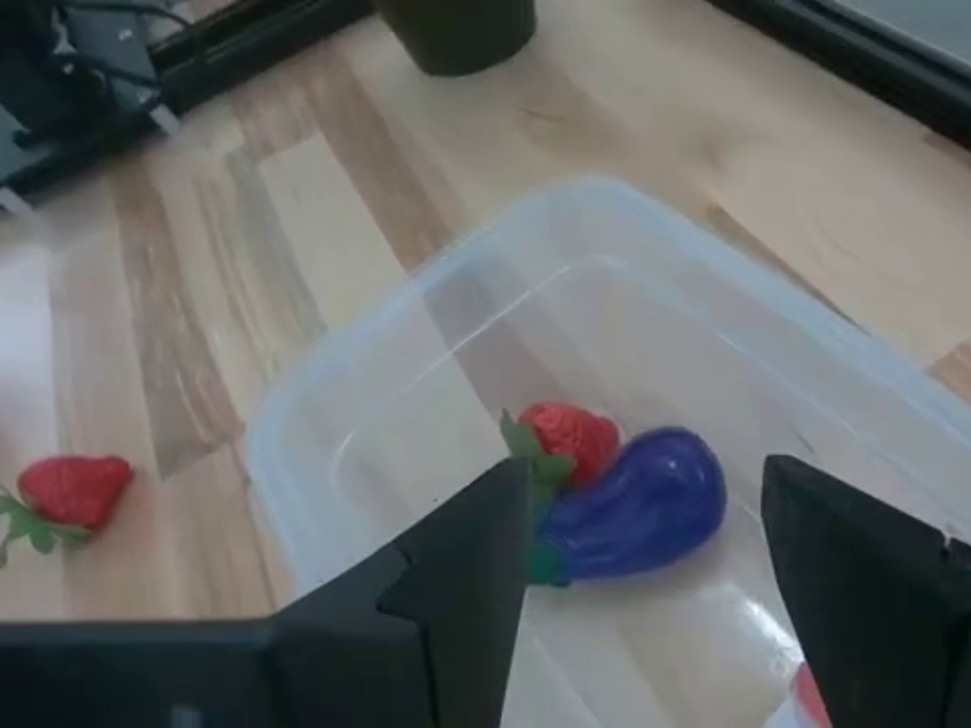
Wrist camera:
Could you tell me the side and height adjustment to line the gripper up with the strawberry at (71,486), in cm? Count left and up as positive. 21.1, -7.6
Tell me how much farther the gripper must advance to line up with the strawberry at (71,486). I need it in cm. 12.5
Compute the distance along the gripper's forward axis from the finger tips to the purple eggplant at (626,526). I need it in cm. 5.5
up or down in the cam view to aim at the purple eggplant at (626,526) down
